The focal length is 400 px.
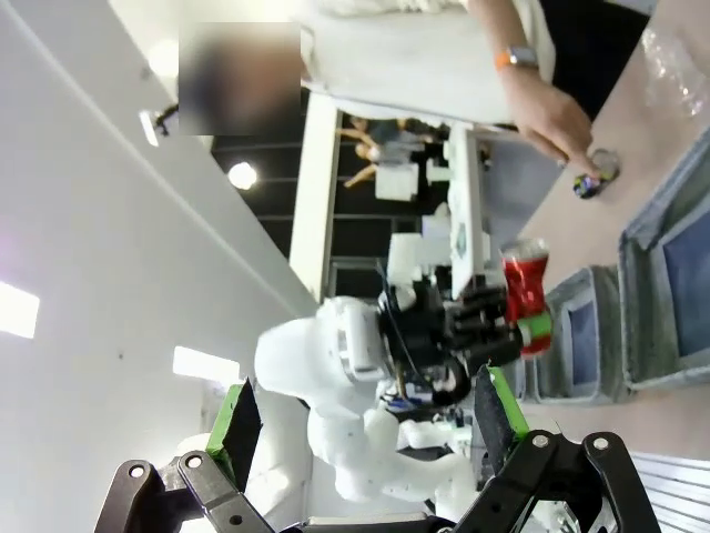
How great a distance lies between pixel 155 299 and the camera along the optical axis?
2188 mm

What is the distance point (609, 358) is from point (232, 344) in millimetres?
2978

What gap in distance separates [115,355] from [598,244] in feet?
6.806

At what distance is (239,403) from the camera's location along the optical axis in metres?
0.129

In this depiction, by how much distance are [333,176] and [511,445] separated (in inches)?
254.85

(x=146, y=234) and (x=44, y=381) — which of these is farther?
(x=146, y=234)

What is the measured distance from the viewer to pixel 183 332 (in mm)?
2464

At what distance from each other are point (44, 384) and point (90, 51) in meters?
1.541

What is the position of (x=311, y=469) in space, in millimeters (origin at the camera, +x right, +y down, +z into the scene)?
(-550, 2620, 5093)

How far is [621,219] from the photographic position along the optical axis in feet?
1.908

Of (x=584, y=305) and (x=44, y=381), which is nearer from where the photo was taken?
(x=584, y=305)

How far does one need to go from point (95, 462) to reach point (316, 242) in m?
4.637

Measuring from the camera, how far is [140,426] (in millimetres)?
1937

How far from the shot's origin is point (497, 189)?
180.06 inches

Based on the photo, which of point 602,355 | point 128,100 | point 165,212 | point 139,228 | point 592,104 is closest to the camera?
point 602,355

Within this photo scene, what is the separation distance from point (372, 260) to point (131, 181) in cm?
446.2

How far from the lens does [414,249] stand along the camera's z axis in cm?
512.6

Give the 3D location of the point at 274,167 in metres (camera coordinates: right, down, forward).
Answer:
(-1.228, -1.723, 6.261)

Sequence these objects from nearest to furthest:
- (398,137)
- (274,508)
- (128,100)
(128,100)
(274,508)
(398,137)

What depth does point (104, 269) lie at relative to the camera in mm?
1764

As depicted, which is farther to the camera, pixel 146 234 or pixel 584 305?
pixel 146 234

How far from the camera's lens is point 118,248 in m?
1.867

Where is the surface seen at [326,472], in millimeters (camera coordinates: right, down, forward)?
(-337, 2646, 5052)
